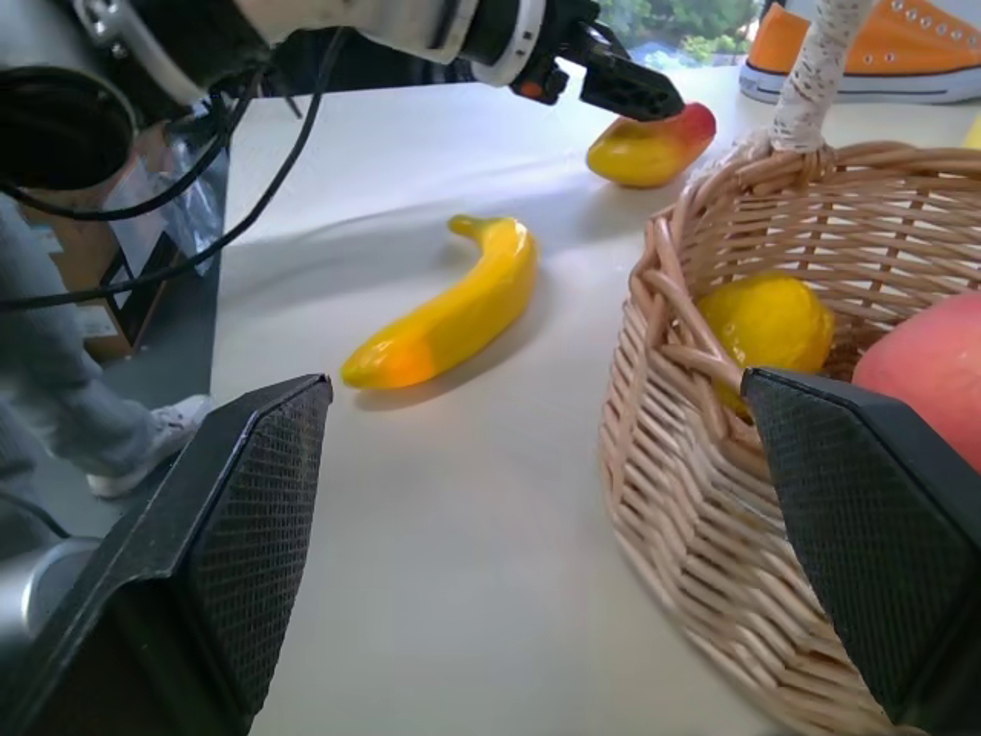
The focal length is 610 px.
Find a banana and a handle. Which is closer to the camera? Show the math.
Banana: pixel (454, 325), depth ≈ 27.7 cm
Handle: pixel (808, 91), depth ≈ 21.6 cm
Compare the depths: 21.6 < 27.7
Closer: handle
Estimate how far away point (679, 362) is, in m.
0.155
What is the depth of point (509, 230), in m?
0.330
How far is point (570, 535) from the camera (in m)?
0.220
